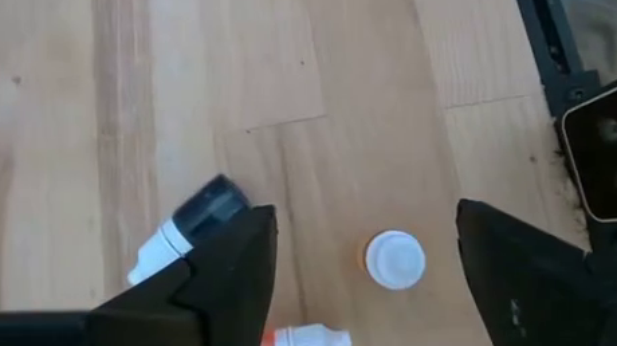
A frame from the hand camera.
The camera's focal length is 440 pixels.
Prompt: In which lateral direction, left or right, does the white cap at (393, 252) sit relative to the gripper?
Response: Right

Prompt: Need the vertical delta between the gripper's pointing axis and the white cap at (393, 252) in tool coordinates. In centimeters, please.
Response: Down 2 centimeters

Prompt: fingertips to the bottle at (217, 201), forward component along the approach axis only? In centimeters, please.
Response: 4 centimeters

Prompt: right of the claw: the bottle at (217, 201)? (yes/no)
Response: No

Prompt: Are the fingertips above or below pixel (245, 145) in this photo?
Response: Below

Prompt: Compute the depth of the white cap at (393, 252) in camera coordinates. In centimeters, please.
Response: 13 centimeters

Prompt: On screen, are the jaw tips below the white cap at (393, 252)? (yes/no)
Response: No

